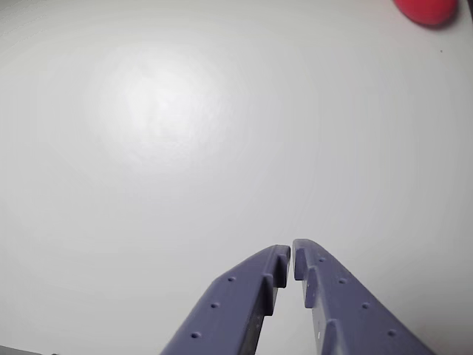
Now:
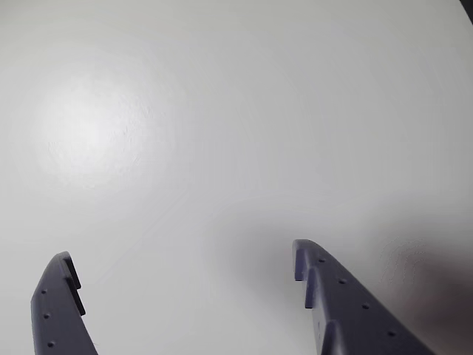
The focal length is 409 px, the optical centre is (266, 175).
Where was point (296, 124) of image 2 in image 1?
[407, 202]
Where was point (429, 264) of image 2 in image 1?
[444, 324]
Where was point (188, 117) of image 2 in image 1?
[343, 166]
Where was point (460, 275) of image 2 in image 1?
[458, 340]
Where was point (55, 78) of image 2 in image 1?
[248, 84]
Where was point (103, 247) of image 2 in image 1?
[239, 229]
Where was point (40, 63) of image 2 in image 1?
[237, 64]
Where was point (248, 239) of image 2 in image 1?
[347, 264]
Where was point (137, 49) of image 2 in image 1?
[324, 98]
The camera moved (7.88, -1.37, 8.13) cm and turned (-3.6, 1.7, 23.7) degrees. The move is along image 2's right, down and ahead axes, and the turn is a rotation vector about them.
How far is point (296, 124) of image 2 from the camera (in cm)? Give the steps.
Same point in image 1: (407, 202)
Lens distortion: too large to triangulate
Depth by eye ≈ 21.7 cm
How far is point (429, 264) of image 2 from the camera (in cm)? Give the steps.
Same point in image 1: (444, 324)
Lens distortion: too large to triangulate
Depth by eye ≈ 21.8 cm
